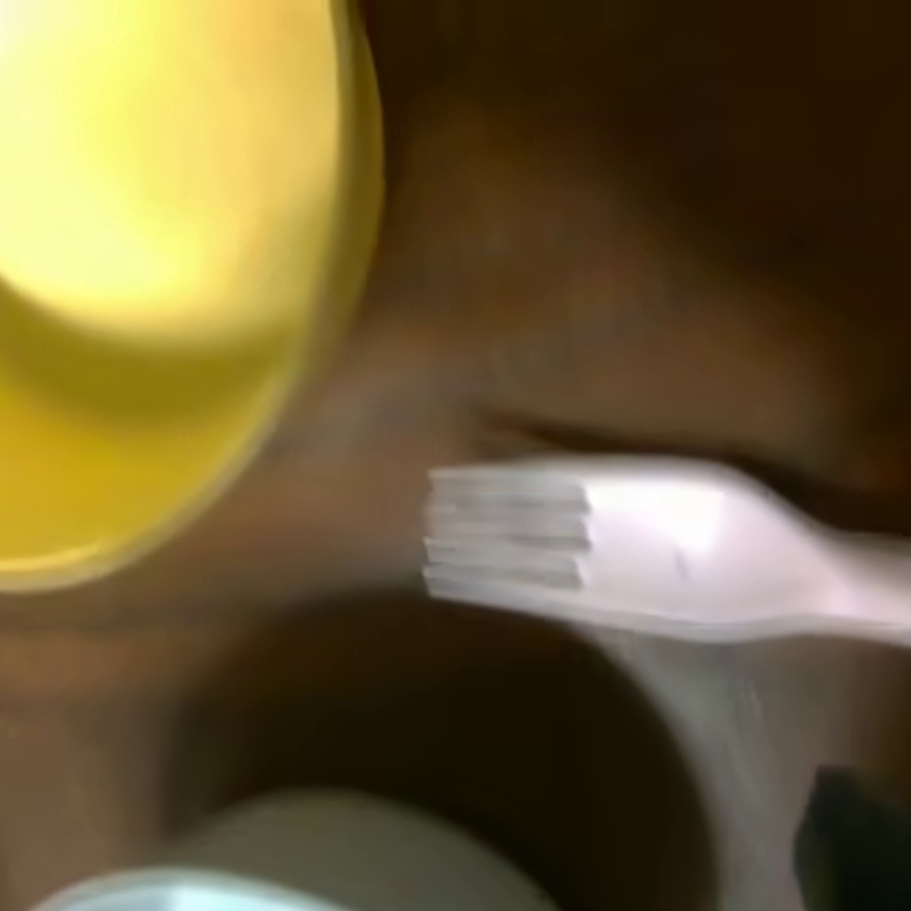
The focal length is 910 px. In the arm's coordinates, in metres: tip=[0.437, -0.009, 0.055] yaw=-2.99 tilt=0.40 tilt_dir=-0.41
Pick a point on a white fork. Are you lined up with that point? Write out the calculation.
White fork: at (702, 546)
Spot straight below the gripper: (487, 625)
Error right in the picture: about 0.033 m
Error up in the picture: about 0.018 m
Picture right, in the arm's axes = (cos(yaw), sin(yaw)) = (cos(-2.99), sin(-2.99)) = (-0.989, -0.151)
Picture up, in the arm's axes = (-sin(yaw), cos(yaw)) = (0.151, -0.989)
Move = error right * picture right + error up * picture up = 0.033 * (-0.989, -0.151) + 0.018 * (0.151, -0.989) = (-0.030, -0.023) m
Target = tip + move = (0.437, -0.009) + (-0.030, -0.023) = (0.407, -0.032) m
Length of the move = sqrt((-0.030)^2 + (-0.023)^2) = 0.038 m
Lined up (within 0.02 m)? 0.038 >= 0.02, so no
